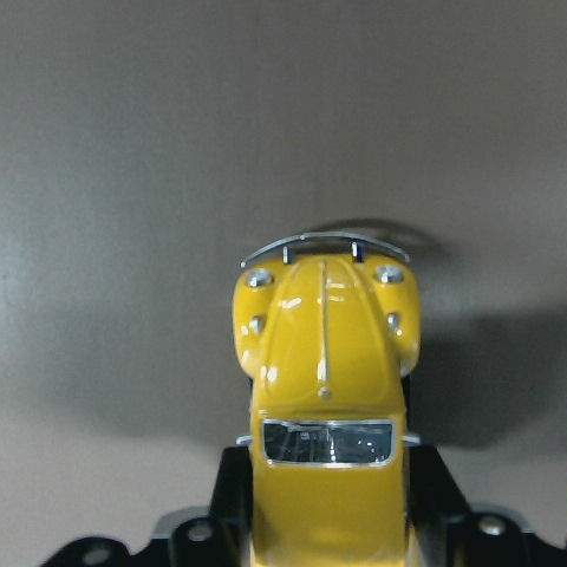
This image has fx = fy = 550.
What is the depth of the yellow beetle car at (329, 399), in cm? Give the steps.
Physical span ≈ 3.5 cm
Edges: (252, 399), (403, 399)
Span in pixels = 403 − 252 = 151 px
Depth = focal length × physical span / span in pixels = 550 × 3.5 / 151 = 12.7 cm
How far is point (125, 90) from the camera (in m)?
0.152
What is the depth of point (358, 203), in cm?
15.4
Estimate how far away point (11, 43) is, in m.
0.152
